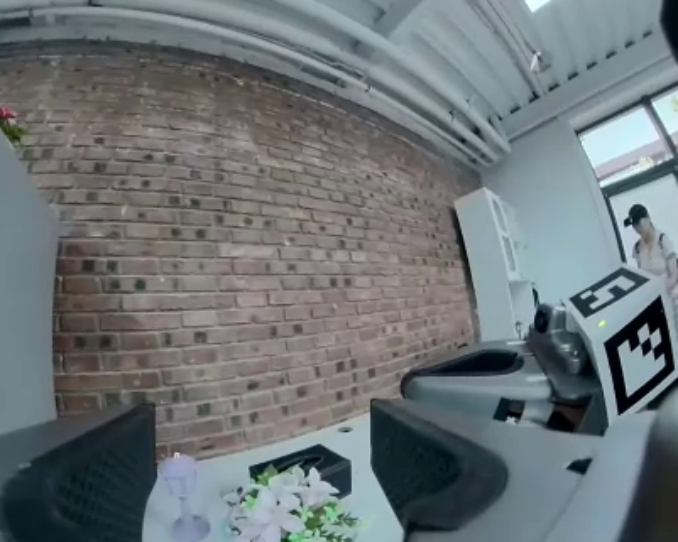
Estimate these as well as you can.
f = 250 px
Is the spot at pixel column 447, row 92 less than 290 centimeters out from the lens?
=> Yes.
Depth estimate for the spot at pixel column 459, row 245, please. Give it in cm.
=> About 199.1 centimeters.
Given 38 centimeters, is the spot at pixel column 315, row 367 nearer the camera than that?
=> No.
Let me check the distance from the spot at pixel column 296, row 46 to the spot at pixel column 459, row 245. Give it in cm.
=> About 172.2 centimeters.
